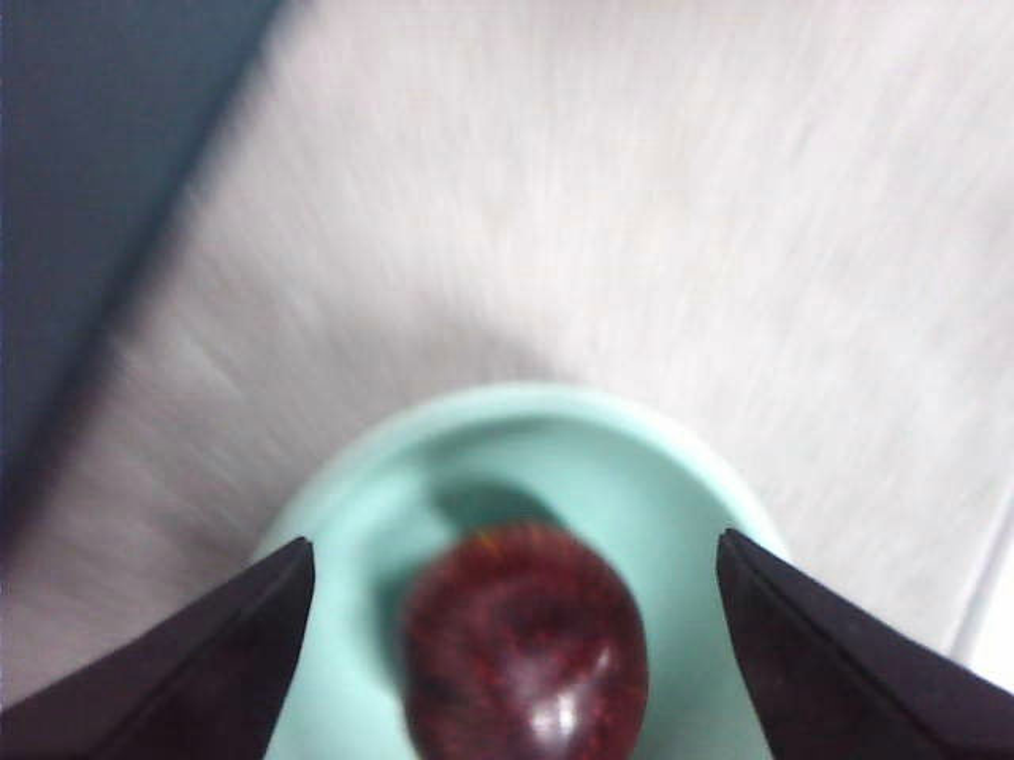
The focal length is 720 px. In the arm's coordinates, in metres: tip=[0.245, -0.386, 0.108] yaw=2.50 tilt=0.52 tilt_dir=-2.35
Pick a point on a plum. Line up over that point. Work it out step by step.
Plum: at (526, 649)
Going straight down, the gripper lands at: (510, 540)
Gap right in the picture: about 0.002 m
Gap up in the picture: about -0.021 m
Picture right, in the arm's axes = (cos(yaw), sin(yaw)) = (cos(2.50), sin(2.50)) = (-0.801, 0.598)
Picture up, in the arm's axes = (-sin(yaw), cos(yaw)) = (-0.598, -0.801)
Move = gap right * picture right + gap up * picture up = 0.002 * (-0.801, 0.598) + (-0.021) * (-0.598, -0.801) = (0.011, 0.018) m
Goal = tip + move = (0.245, -0.386) + (0.011, 0.018) = (0.256, -0.368) m
Length of the move = sqrt(0.011^2 + 0.018^2) = 0.021 m
Already lined up (within 0.02 m)? 0.021 >= 0.02, so no
